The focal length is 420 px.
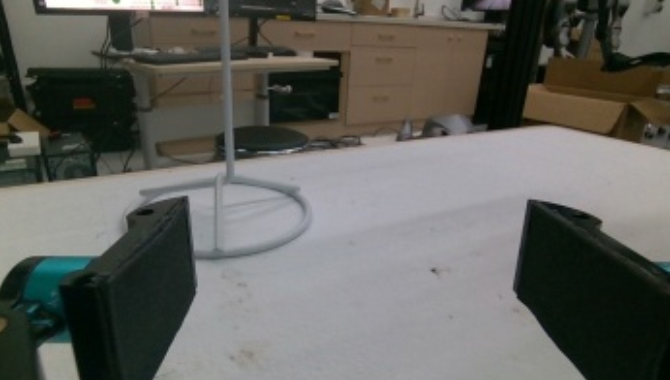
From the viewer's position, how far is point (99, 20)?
8.778 ft

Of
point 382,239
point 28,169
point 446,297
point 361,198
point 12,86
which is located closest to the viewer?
point 446,297

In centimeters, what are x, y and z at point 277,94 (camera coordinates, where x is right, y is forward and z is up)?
(-33.0, 241.4, 54.9)

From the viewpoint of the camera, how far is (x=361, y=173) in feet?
1.396

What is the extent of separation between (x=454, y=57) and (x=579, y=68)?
124.4 centimetres

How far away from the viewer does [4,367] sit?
0.156 ft

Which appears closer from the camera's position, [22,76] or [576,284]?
[576,284]

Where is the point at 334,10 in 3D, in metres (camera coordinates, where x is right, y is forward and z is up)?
(-0.009, 2.550, 1.074)

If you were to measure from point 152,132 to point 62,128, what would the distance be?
0.977 m

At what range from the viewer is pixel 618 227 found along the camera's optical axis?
33.5cm

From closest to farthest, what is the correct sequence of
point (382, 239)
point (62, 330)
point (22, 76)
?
point (62, 330) → point (382, 239) → point (22, 76)

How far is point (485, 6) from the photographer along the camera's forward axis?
315.4cm

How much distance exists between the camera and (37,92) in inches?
88.79

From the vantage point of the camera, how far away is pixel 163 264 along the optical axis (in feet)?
0.255

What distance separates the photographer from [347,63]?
2526 mm

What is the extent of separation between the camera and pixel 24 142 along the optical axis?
136.9 centimetres

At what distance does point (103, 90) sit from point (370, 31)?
156.5 centimetres

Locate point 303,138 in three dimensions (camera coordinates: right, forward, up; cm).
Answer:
(-11.0, 142.2, 17.2)

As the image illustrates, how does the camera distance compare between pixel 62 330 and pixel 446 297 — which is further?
pixel 446 297

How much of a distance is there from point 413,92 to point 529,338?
277.5cm

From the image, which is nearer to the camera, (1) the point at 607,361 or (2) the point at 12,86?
(1) the point at 607,361

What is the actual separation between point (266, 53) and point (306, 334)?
69.90 inches

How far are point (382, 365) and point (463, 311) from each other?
0.063 meters
